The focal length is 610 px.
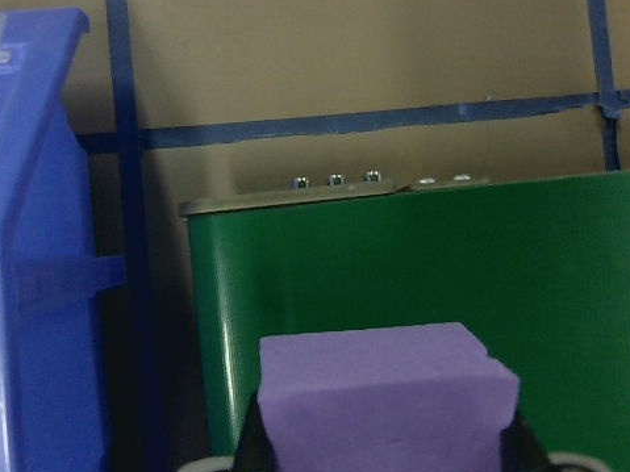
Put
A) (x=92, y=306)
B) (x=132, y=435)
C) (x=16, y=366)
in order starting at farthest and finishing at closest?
(x=132, y=435)
(x=92, y=306)
(x=16, y=366)

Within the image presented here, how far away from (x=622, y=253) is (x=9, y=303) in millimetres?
214

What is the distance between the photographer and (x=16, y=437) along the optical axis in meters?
0.153

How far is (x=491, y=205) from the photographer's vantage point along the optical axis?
233mm

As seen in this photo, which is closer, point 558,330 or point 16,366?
point 16,366

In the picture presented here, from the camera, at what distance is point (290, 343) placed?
163mm

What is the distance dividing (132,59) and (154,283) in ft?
0.354

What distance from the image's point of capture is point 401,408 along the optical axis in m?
0.138

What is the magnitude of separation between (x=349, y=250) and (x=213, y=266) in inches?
1.98

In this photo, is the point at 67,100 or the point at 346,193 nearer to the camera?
the point at 346,193

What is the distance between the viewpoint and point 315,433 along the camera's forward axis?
0.138 m

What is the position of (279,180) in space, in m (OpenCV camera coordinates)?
(-0.017, -0.027, 0.297)

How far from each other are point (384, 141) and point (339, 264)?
0.096m

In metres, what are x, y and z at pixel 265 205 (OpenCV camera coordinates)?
(-0.018, -0.011, 0.225)

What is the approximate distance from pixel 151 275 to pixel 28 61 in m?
0.114

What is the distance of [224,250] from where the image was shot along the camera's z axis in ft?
0.736

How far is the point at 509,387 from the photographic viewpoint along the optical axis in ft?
0.451

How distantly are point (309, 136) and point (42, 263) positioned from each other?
0.147 metres

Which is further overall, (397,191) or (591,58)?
(591,58)

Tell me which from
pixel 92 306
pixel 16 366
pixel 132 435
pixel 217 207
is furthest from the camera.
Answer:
pixel 132 435

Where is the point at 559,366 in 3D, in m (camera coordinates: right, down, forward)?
(0.094, 0.050, 0.234)

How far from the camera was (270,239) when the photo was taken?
22.6cm

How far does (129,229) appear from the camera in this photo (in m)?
0.291
